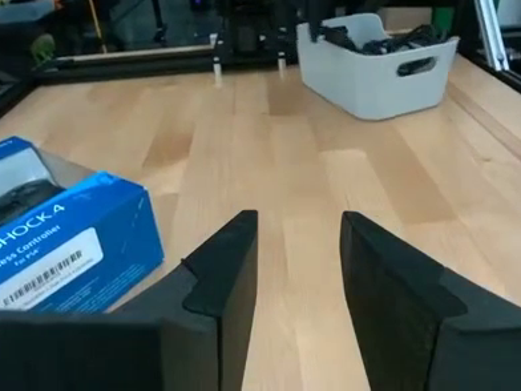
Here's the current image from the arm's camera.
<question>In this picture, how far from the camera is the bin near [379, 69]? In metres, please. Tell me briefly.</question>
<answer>0.475 m from the camera.</answer>
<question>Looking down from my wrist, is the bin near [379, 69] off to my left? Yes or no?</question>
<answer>no</answer>
